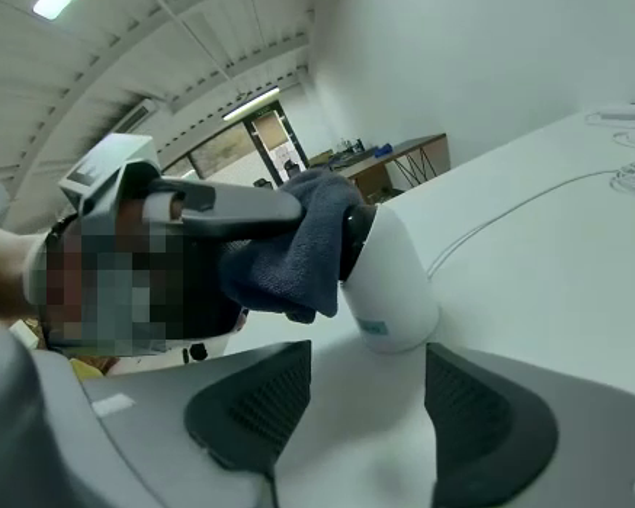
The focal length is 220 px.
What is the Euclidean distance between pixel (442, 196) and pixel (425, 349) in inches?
12.3 in
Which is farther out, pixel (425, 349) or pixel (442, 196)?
Pixel (442, 196)
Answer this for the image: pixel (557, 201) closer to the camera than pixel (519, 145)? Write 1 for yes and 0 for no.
1
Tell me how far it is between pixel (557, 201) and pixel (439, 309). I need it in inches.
8.7 in
